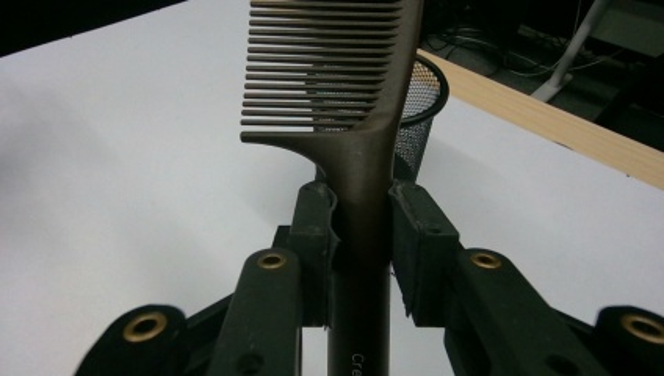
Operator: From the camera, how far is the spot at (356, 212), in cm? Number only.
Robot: 9.2
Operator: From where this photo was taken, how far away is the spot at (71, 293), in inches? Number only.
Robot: 8.9
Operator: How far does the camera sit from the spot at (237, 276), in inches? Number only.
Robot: 9.3
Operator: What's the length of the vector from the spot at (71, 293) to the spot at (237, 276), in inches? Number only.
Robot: 4.3
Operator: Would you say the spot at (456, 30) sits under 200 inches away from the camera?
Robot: Yep
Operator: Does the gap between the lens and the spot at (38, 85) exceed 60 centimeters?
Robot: Nope
